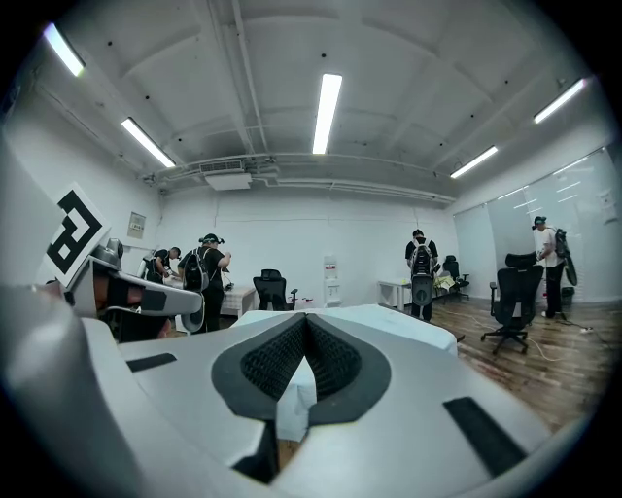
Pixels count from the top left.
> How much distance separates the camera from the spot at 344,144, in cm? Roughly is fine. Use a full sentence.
The spot at 344,144 sits 280 cm from the camera.
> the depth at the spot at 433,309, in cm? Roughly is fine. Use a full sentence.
The range from the camera to the spot at 433,309 is 241 cm.
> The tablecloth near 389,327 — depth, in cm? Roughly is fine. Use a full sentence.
The camera depth at the tablecloth near 389,327 is 70 cm.
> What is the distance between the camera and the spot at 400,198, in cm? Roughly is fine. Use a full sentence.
Measured from the camera, the spot at 400,198 is 338 cm away.
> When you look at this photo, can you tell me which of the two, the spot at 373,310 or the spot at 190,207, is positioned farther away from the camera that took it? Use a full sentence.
Of the spot at 373,310 and the spot at 190,207, the more remote from the camera is the spot at 190,207.
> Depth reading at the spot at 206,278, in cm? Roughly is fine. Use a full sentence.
The camera's distance to the spot at 206,278 comes out to 146 cm.
